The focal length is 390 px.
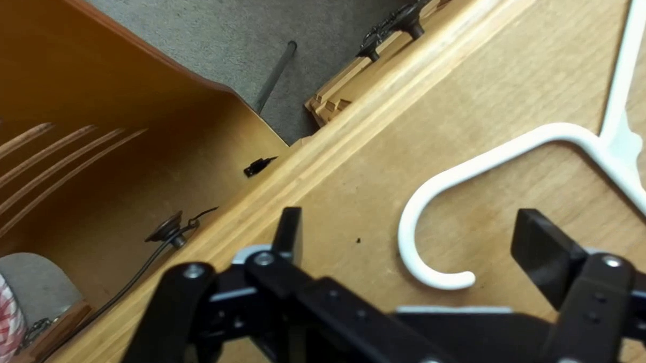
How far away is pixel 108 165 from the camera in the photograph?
0.447m

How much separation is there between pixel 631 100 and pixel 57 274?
112.3cm

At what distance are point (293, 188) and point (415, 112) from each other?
0.215 ft

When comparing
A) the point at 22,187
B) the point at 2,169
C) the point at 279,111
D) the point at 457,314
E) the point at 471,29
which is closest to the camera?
the point at 457,314

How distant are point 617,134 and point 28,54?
0.900 ft

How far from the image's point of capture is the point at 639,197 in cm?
18.8

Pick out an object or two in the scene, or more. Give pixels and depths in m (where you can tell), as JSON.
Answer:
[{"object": "desk", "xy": [468, 102], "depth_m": 0.177}, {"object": "coat hanger", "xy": [554, 133]}]

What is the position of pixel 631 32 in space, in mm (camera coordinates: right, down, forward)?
(138, -67, 173)

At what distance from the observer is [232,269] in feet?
0.391

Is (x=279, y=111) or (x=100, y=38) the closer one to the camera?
(x=100, y=38)

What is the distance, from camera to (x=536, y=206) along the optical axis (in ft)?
0.625

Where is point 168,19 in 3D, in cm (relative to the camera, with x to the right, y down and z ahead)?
(-33.1, -34.7, 84.9)

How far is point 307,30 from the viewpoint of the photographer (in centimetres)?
87.3

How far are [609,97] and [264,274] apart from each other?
178 millimetres

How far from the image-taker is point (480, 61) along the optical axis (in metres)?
0.173

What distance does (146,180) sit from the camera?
0.518m

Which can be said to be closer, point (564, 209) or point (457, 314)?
point (457, 314)

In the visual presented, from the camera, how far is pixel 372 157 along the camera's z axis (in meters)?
0.179
